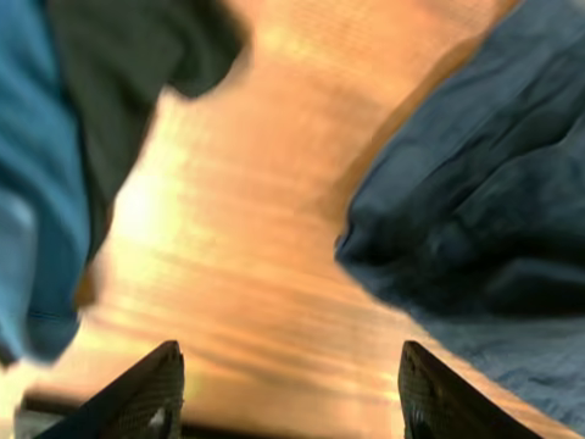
The surface at column 517, row 394 lies at roughly 370 millimeters from the camera.
The distance between the camera and the surface at column 506, row 35 comes out to 205 millimeters.
Looking at the surface at column 244, row 254 and the surface at column 248, row 353, the one further back is the surface at column 248, row 353.
The z-distance from the camera to the surface at column 118, row 128 is 207 millimeters.
Taking depth into account, the surface at column 244, row 254 and the surface at column 323, row 122 are 108 millimeters apart.
The distance separating the surface at column 22, row 32 and the surface at column 517, row 394 is roughly 457 millimeters.
Of the surface at column 22, row 32 and the surface at column 323, row 122, nearest the camera position is the surface at column 22, row 32.
